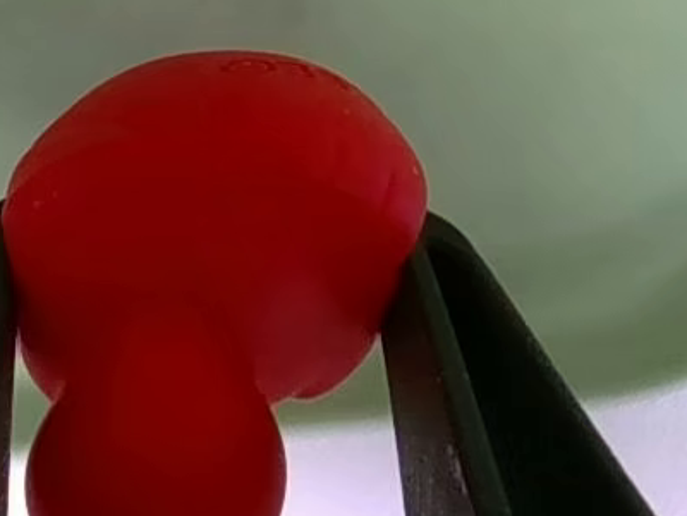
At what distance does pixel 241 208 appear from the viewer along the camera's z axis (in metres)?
0.110

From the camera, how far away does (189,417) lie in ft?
0.353

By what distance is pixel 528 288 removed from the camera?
180mm

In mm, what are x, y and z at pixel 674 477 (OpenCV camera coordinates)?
(57, 40, 217)

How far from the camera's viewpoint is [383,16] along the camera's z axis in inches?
5.77

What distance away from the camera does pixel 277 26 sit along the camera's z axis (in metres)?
0.146

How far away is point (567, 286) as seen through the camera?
0.589 ft

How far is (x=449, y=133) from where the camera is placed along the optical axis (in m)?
0.159

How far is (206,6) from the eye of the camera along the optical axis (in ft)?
0.472

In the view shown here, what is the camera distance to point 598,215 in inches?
6.69

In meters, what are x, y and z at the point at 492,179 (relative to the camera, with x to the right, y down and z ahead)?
(0.019, -0.011, 0.165)
